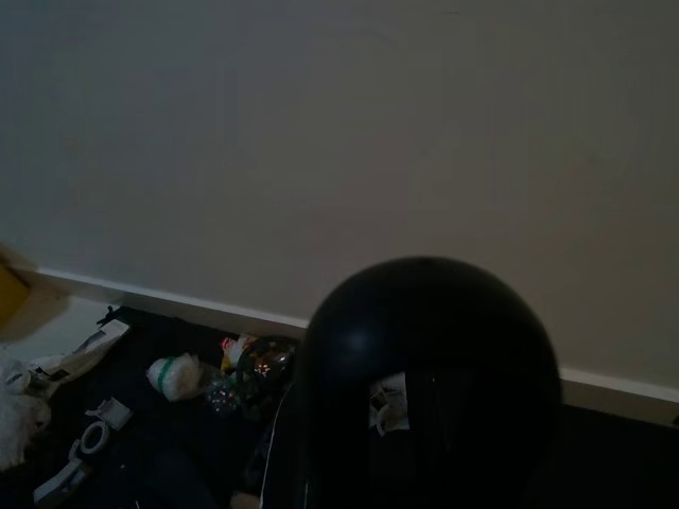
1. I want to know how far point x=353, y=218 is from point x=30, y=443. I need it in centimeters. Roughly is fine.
60cm.
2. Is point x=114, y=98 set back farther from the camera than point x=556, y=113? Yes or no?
Yes.
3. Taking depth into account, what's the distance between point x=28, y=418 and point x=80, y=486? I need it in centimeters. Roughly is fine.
14cm.
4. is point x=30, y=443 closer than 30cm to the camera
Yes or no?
No.
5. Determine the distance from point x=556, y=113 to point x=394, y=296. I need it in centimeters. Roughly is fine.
31cm.
